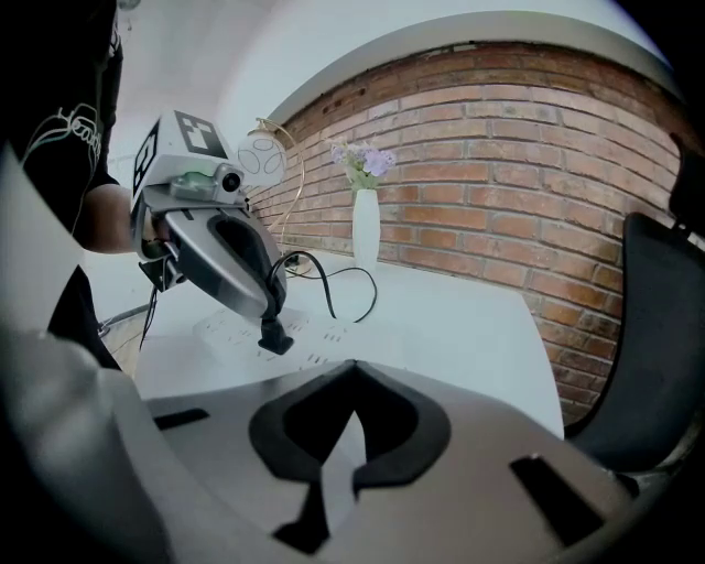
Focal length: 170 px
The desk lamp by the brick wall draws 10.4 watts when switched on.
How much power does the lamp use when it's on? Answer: The lamp draws 10.4 watts when it's switched on.
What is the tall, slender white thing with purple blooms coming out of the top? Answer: A flower vase
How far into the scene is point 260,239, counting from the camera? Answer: Around 0.147 m
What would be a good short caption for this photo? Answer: Plugging in with a hand-held gripper
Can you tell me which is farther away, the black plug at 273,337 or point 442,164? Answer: Point 442,164
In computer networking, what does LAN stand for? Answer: Local area network
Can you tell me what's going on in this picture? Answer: A person is using a hand-held gripper to hold a black plug on a cable over a white power strip on a white table, with a second gripper in the foreground and a brick wall behind.
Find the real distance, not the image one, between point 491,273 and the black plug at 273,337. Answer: Around 0.472 m
